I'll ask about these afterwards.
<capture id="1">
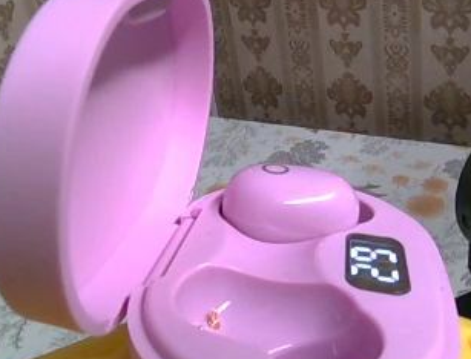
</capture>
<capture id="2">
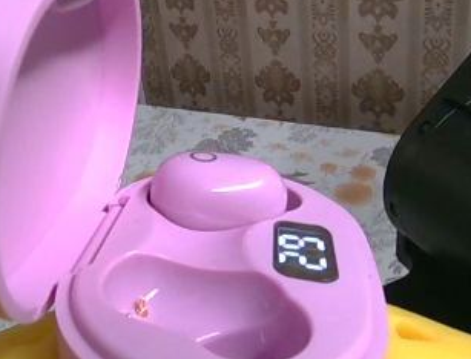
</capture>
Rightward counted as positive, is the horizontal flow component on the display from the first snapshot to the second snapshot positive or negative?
negative
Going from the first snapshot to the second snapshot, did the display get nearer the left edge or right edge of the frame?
left edge
